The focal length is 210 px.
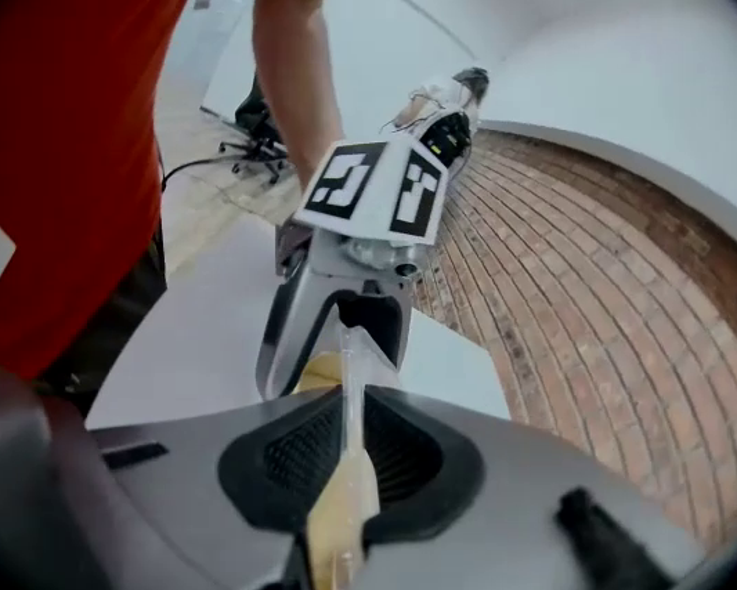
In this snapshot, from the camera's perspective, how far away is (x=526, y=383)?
480 millimetres

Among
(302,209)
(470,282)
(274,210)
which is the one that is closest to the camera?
(302,209)

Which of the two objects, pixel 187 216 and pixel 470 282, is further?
pixel 187 216

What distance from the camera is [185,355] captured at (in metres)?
0.128

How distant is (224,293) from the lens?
177mm

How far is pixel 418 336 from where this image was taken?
34.5cm

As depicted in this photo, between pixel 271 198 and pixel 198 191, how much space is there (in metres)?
0.600

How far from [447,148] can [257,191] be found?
1468 mm

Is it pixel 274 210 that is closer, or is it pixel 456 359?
pixel 456 359

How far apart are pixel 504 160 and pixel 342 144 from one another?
1.331 meters

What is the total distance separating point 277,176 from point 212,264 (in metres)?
2.014

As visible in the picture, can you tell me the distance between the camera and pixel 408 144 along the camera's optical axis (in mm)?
102

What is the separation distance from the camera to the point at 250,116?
1205 mm

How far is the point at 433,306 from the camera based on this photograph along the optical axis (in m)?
0.958

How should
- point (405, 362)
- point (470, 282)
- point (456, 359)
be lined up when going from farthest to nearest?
point (470, 282) → point (456, 359) → point (405, 362)

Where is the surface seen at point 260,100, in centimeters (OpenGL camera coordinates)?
(-81.3, 149.6, -111.6)

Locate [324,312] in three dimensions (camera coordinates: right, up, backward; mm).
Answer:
(-28, -12, -133)

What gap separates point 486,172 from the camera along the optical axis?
106.6 cm

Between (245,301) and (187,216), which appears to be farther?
(187,216)

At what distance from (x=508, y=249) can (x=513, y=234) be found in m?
0.076

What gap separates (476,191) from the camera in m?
1.071

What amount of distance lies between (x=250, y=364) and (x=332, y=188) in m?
0.154

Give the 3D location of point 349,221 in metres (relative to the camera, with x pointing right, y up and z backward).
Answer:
(-0.010, 0.038, -0.106)
